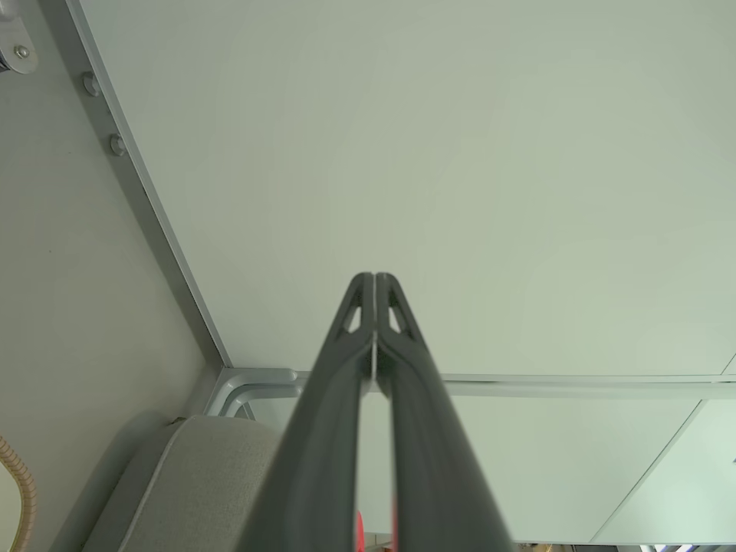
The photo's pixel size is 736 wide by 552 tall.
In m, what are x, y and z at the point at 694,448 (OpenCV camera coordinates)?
(0.851, 0.451, 0.949)

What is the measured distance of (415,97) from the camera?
0.50m

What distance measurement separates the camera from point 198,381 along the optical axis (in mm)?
915

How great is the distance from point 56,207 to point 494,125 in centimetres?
64.6

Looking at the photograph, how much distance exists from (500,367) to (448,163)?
50.7 cm

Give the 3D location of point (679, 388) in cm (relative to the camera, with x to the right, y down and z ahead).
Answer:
(68.0, 24.5, 80.0)

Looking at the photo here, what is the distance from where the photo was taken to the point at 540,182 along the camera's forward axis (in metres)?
0.56

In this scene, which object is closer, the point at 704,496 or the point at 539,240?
the point at 539,240

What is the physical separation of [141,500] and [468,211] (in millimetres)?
678

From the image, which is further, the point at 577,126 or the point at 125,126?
the point at 125,126

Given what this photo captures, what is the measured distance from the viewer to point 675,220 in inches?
22.47

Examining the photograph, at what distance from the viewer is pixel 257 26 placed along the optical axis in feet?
1.52

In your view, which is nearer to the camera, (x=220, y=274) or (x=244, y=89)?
(x=244, y=89)

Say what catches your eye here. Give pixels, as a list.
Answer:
- red clothing (359, 533)

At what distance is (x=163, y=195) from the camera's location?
636 millimetres

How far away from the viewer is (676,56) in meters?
0.43

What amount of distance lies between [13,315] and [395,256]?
565mm

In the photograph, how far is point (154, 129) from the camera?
1.847 feet
